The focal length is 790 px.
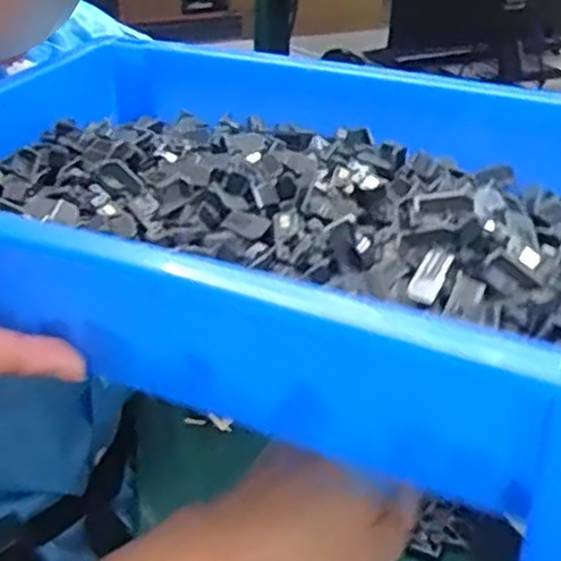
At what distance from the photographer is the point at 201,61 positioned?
43.0 centimetres

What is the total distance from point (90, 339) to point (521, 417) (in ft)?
0.46

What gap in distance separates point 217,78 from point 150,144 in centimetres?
9.5

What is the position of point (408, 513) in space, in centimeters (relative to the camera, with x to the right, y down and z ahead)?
(5.4, 10.0, 36.1)

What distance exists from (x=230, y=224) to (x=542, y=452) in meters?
0.16

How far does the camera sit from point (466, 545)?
1.966ft

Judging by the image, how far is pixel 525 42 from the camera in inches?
63.10

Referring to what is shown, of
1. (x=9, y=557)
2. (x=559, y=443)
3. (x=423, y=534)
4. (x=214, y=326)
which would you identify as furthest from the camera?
(x=423, y=534)

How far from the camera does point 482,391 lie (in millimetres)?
206

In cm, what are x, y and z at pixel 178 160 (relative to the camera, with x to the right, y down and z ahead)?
(-4.6, -5.4, 34.8)

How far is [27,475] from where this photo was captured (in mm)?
541

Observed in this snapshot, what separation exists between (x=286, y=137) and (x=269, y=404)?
185 millimetres

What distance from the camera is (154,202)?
0.32 m

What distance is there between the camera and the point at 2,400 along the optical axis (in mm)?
494

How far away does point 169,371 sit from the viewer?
25.9 cm

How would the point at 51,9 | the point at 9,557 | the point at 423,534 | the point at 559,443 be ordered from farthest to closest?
the point at 423,534 → the point at 51,9 → the point at 9,557 → the point at 559,443

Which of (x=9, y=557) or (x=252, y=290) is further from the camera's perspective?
(x=9, y=557)

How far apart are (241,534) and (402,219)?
5.64 inches

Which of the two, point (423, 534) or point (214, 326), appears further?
point (423, 534)

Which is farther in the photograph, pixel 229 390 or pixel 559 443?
pixel 229 390

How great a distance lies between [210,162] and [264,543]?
15.9 centimetres

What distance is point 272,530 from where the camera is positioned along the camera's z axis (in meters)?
0.33

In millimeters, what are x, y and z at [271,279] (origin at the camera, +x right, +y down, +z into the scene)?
(-3, -1, 221)
